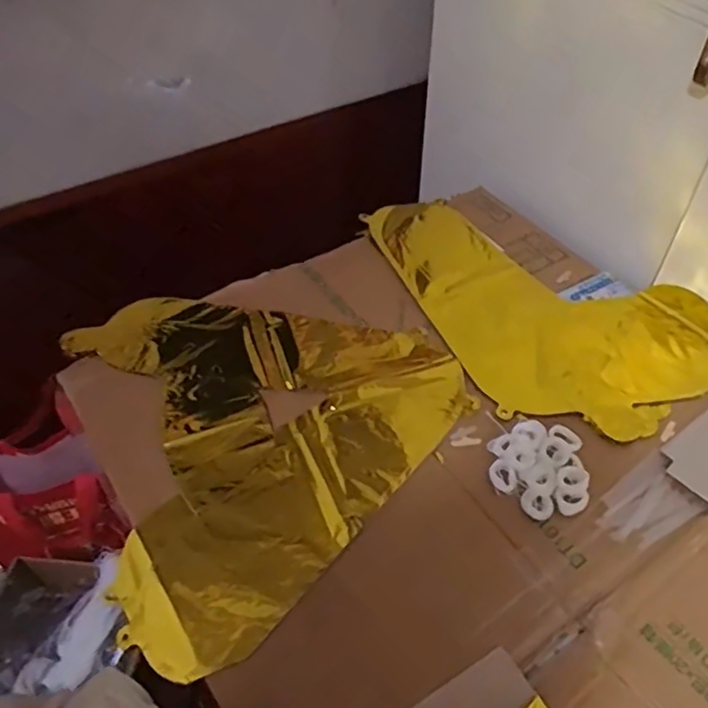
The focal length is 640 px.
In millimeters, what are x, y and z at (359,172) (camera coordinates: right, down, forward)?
(10, -326, 1140)

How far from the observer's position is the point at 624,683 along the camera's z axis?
45.2 cm

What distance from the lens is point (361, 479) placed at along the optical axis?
55.4 cm

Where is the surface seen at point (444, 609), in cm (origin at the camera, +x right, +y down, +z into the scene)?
(6.9, 19.4, 48.4)

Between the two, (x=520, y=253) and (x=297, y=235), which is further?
(x=297, y=235)

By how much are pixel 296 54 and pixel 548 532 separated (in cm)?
93.8

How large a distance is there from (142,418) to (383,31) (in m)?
0.835

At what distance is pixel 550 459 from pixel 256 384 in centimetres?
28.6

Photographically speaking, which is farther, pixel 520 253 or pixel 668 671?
pixel 520 253

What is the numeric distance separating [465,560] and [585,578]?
0.308ft

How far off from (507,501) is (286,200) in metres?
0.755

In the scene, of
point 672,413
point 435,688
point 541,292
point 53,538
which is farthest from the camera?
point 53,538

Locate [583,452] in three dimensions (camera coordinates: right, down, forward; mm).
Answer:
(206, 89, 572)

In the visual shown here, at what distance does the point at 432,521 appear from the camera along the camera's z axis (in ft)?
1.728

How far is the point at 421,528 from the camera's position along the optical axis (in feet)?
1.713

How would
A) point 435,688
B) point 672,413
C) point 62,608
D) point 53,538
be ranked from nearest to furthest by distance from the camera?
point 435,688 → point 672,413 → point 62,608 → point 53,538

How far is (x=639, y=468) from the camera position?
0.560 metres

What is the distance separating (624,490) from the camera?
54.5cm

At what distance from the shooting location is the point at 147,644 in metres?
0.478

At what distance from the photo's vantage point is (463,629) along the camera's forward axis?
47.6 cm

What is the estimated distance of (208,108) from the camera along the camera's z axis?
1074 millimetres

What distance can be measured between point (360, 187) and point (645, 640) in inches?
34.80

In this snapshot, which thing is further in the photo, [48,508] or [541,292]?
[48,508]
